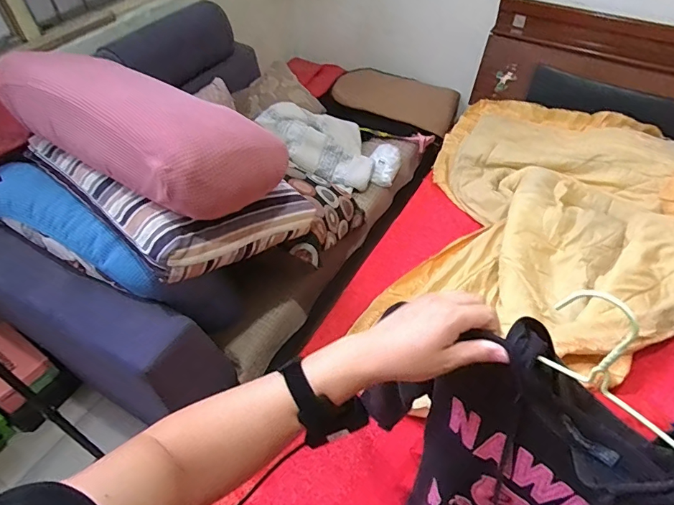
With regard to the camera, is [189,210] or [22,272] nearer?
[189,210]

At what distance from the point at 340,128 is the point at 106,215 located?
130.5 cm

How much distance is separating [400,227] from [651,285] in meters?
0.804

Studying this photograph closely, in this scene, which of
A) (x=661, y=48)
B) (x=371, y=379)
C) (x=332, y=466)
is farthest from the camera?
(x=661, y=48)

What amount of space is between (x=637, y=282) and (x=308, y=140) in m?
1.311

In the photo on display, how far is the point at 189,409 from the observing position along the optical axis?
1.474 ft

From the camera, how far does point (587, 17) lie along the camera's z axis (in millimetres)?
1927

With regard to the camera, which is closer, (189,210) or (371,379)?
(371,379)

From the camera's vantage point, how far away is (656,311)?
1.258m

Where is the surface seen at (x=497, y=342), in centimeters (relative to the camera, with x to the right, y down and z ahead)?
(15.8, 8.9, 43.3)

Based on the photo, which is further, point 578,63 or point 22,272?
point 578,63

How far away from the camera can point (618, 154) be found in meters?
1.770

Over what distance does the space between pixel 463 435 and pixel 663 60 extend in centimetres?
208.9

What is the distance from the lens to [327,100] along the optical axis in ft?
7.460

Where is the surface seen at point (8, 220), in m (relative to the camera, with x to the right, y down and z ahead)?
(-0.909, -0.089, 1.240)

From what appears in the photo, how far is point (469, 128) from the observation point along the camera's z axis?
6.632 feet

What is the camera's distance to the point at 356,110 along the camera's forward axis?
2254mm

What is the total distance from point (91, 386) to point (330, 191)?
1.128m

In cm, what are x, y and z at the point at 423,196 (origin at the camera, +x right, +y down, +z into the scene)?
(34.7, -22.2, 175.8)

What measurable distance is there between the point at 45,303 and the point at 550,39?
225.2 centimetres

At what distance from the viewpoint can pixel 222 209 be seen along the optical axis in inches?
39.23

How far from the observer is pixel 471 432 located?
53.0 cm

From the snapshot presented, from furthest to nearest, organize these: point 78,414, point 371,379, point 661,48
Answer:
point 661,48 > point 78,414 > point 371,379
